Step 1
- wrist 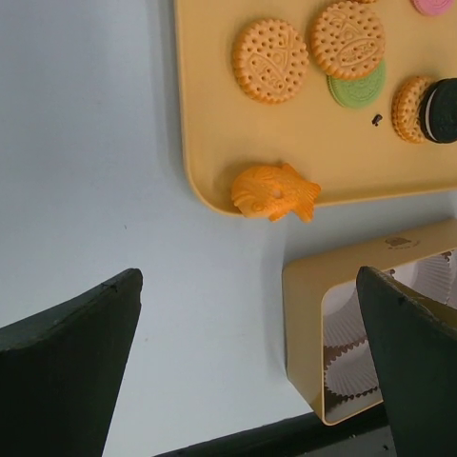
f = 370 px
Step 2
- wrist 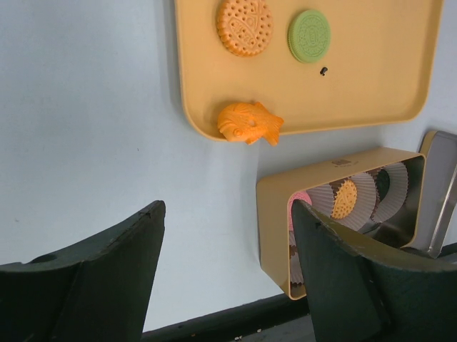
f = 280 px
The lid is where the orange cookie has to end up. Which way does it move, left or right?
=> Right.
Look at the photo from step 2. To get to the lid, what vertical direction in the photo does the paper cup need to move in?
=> Up.
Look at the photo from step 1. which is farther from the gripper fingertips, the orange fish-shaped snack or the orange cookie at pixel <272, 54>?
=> The orange cookie.
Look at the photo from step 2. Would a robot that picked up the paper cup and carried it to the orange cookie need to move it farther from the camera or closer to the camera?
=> Closer.
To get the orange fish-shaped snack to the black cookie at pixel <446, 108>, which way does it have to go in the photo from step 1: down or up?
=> Up.
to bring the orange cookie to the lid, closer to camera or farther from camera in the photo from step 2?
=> Farther.
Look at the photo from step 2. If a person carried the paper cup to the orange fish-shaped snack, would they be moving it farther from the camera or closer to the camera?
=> Closer.
